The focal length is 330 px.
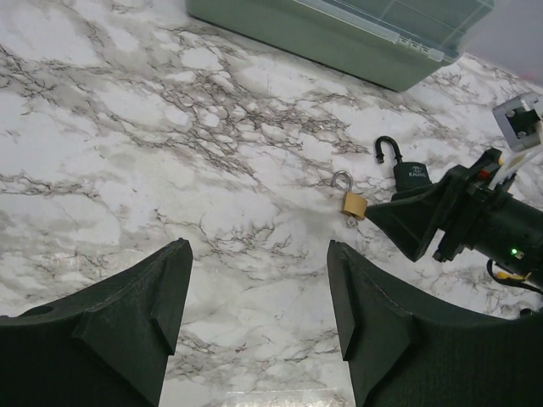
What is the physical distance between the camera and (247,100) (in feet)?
1.573

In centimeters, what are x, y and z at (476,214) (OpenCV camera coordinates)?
(17.0, 0.6, 27.8)

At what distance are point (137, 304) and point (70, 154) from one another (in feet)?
1.146

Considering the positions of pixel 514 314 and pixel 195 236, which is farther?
pixel 514 314

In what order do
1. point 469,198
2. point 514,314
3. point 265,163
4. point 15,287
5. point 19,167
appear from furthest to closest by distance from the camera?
point 514,314 > point 265,163 > point 19,167 > point 15,287 > point 469,198

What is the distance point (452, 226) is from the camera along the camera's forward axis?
29.6 cm

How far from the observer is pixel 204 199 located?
411 mm

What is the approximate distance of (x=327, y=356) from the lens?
16.02 inches

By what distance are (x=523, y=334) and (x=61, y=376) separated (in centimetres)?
7.4

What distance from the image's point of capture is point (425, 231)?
31.3cm

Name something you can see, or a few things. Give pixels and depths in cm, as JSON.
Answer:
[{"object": "black padlock", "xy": [413, 176], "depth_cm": 51.8}, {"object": "brass padlock", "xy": [355, 204], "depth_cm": 47.9}]

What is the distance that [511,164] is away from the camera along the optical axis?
0.895 ft

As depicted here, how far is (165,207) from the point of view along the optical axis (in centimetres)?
39.1

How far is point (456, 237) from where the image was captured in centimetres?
29.6

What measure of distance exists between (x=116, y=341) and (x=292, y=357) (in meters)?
0.350

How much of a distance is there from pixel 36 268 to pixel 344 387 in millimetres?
366

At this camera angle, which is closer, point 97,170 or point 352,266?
point 352,266

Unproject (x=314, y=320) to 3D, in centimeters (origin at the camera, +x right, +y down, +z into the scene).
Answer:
(5.0, 14.2, 41.5)
